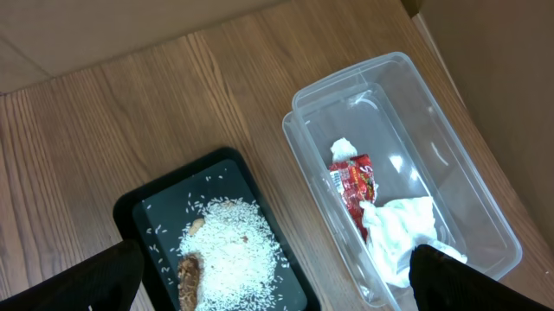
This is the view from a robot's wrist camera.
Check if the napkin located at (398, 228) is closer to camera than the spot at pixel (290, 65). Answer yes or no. Yes.
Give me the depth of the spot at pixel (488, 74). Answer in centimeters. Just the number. 46.6
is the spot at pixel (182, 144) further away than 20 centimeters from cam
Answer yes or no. Yes.
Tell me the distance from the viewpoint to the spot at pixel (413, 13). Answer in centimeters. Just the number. 57.1
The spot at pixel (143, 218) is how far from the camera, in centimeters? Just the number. 39.9
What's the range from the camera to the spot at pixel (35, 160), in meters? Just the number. 0.399
